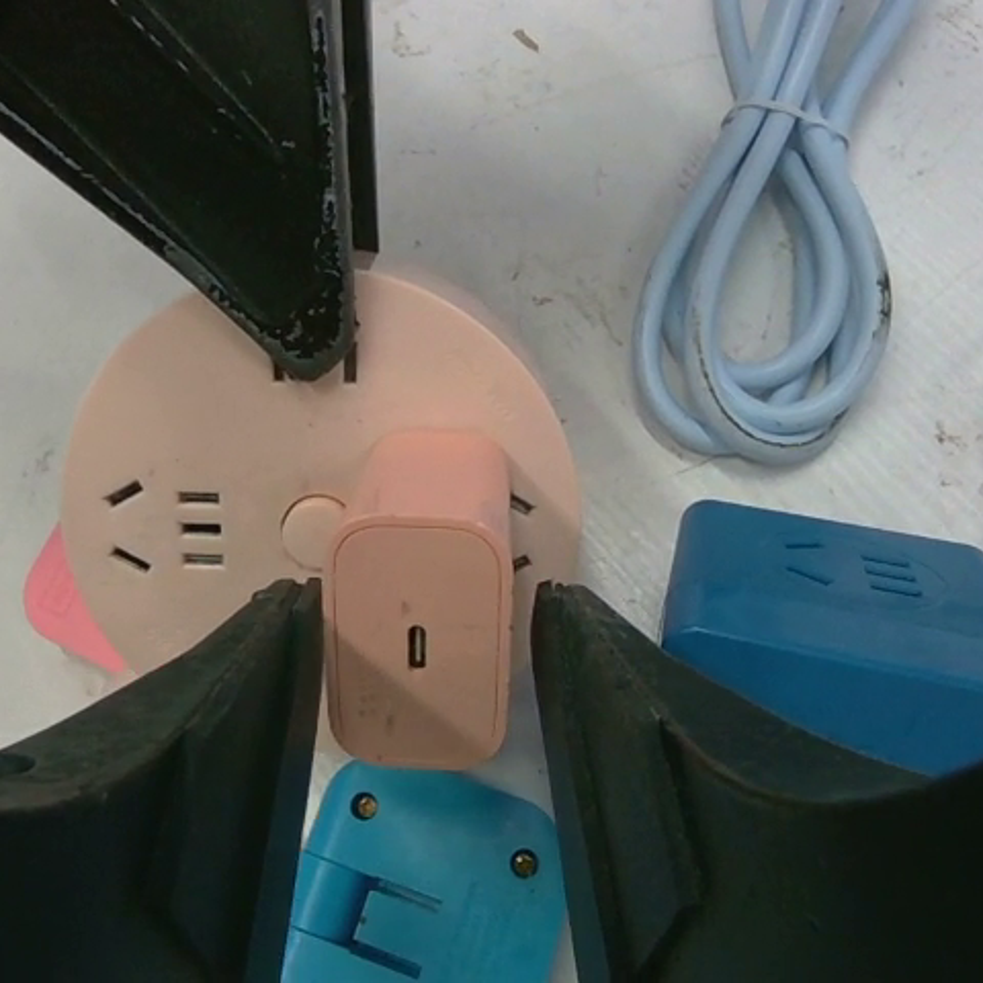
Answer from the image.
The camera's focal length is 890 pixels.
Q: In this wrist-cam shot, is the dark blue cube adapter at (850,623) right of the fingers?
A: Yes
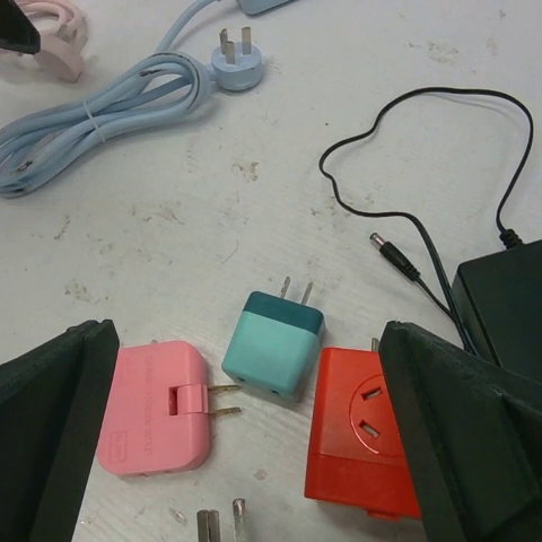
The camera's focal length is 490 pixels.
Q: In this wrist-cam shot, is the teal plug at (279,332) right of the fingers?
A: Yes
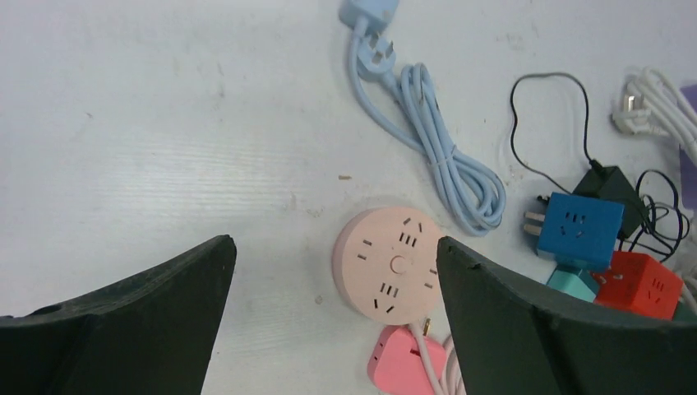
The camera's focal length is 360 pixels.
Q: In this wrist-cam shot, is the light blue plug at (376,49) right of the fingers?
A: Yes
